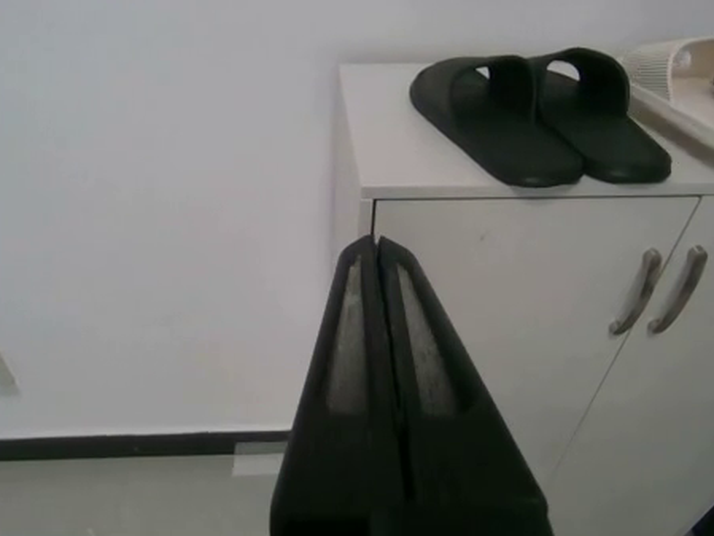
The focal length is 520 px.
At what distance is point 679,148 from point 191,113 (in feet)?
1.40

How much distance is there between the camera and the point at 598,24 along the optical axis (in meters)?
0.52

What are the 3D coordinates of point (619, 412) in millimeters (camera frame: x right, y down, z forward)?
(247, 137, 497)

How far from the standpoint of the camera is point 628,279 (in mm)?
385

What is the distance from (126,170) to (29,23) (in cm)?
15.7

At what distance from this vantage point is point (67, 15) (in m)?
0.46

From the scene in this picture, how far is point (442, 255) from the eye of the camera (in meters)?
0.34

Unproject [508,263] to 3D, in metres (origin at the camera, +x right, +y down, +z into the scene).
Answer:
(0.102, -0.003, 0.358)

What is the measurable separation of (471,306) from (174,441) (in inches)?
25.05

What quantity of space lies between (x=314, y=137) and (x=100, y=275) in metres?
0.32

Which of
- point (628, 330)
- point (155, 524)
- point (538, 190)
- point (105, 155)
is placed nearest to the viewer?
point (538, 190)

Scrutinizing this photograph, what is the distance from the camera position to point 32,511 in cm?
76.7

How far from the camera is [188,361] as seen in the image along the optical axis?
2.384 ft

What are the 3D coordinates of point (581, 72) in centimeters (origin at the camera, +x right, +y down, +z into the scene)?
(17.0, -14.9, 40.3)

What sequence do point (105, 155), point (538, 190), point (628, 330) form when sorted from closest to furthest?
point (538, 190), point (628, 330), point (105, 155)

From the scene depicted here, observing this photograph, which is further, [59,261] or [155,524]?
[155,524]

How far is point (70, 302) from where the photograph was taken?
64.1 cm

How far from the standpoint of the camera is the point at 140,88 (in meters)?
0.50

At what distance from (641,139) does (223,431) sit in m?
0.72

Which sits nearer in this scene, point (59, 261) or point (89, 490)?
point (59, 261)

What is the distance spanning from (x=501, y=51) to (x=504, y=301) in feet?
0.93

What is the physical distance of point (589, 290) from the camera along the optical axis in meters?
0.39

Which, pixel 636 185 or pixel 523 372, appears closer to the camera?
pixel 636 185
